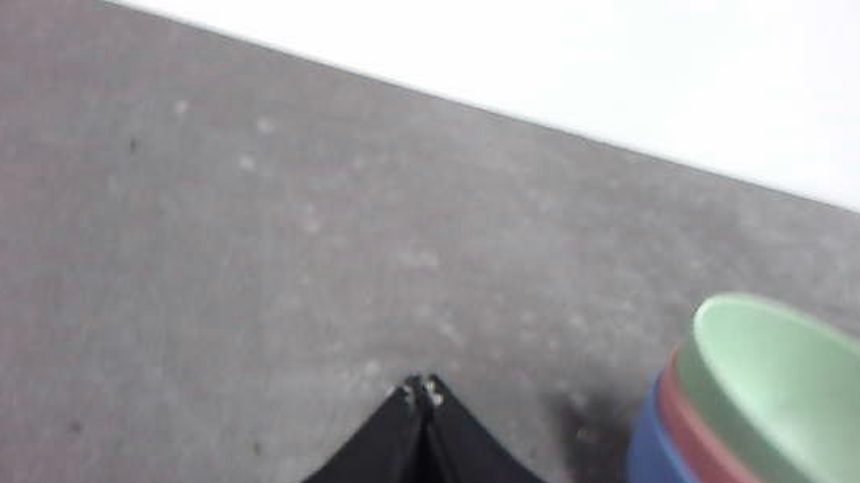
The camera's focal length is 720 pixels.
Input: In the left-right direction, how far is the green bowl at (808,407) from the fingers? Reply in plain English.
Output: Measured left/right from the fingertips, the green bowl at (808,407) sits 7.9 inches right.
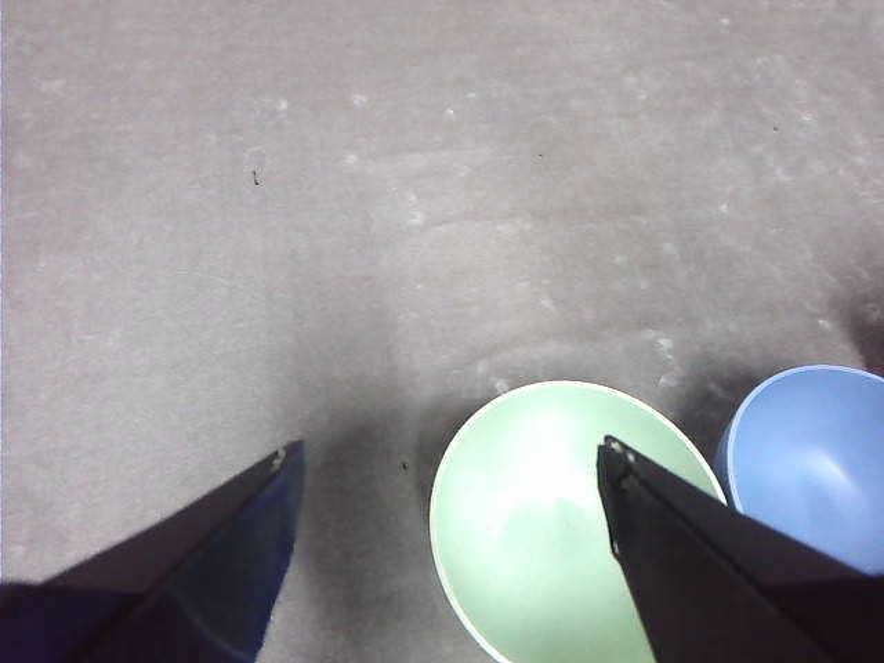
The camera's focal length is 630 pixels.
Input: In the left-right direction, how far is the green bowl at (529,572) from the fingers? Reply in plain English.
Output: Measured left/right from the fingertips, the green bowl at (529,572) sits 1.7 inches right.
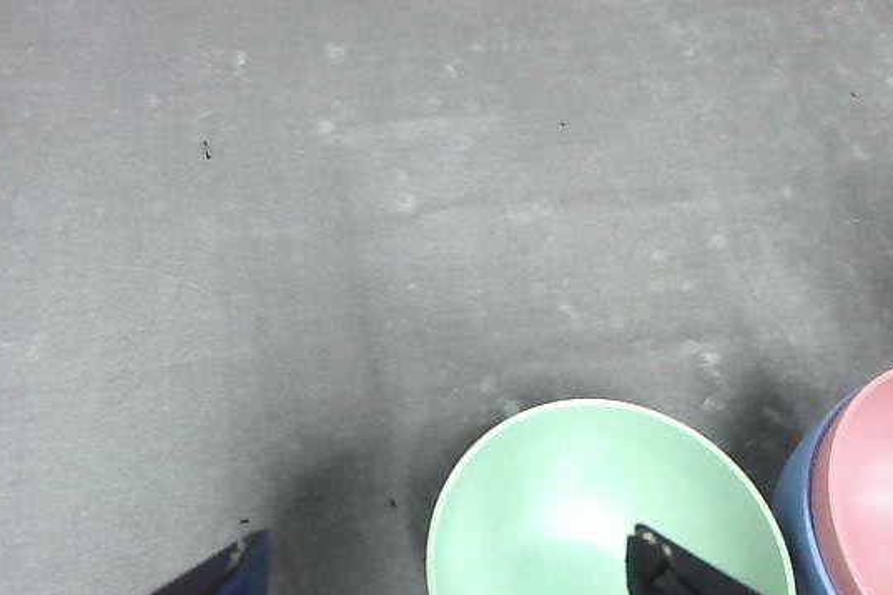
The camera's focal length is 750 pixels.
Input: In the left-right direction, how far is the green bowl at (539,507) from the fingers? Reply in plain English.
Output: Measured left/right from the fingertips, the green bowl at (539,507) sits 1.8 inches right.
